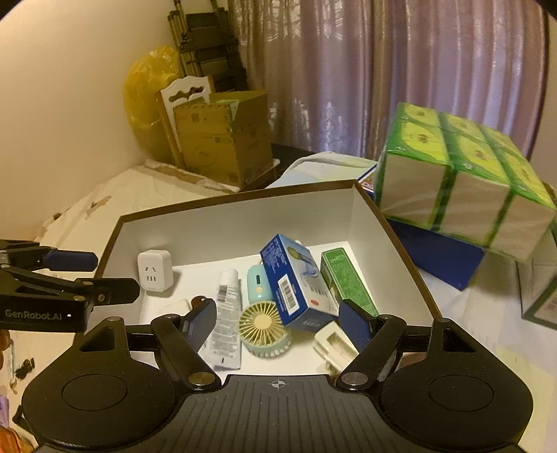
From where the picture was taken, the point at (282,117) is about 166 cm away.
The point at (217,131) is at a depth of 103 cm.
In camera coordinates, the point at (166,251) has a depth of 37 cm.
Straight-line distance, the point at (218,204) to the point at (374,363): 30 cm.
